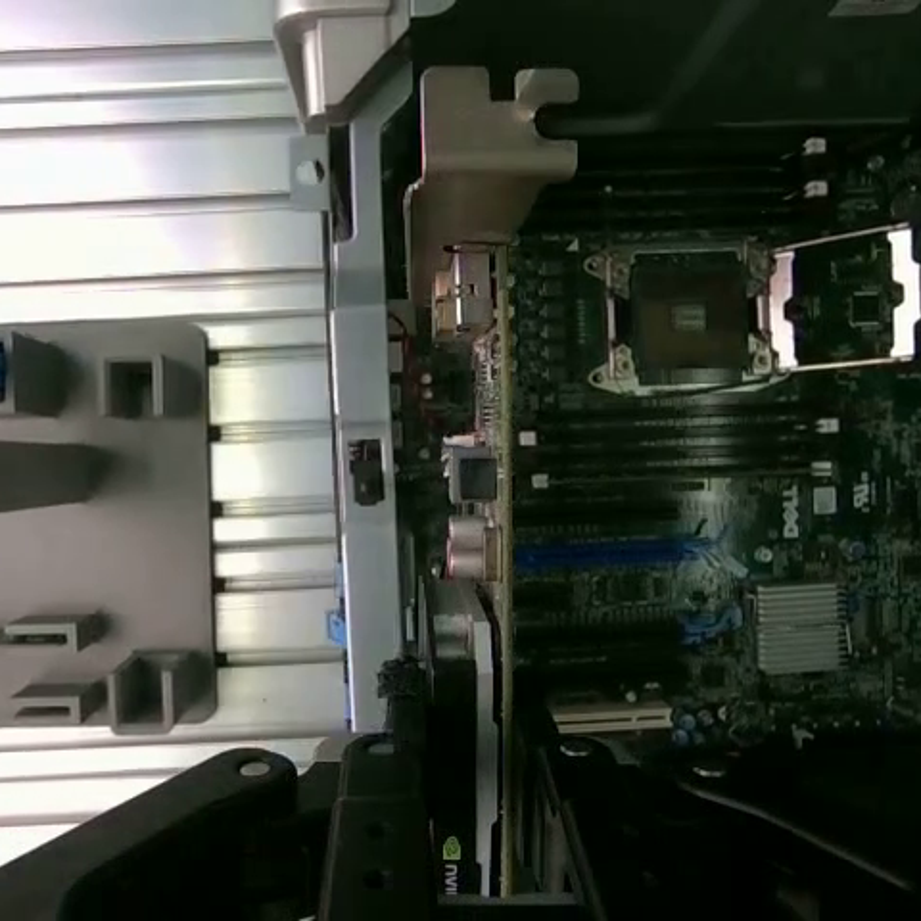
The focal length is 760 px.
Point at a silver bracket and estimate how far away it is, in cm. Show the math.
Pixel: (306, 152)
Endpoints: (309, 135), (309, 210)
Apparent span = 210 - 135 = 75 px
True span ~ 2.4 cm
Distance from the camera = focal length * true span / apparent span = 760 * 2.4 / 75 = 24.3 cm
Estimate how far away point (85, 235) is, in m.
0.392
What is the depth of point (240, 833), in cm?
9.3
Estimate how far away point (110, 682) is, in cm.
35.4
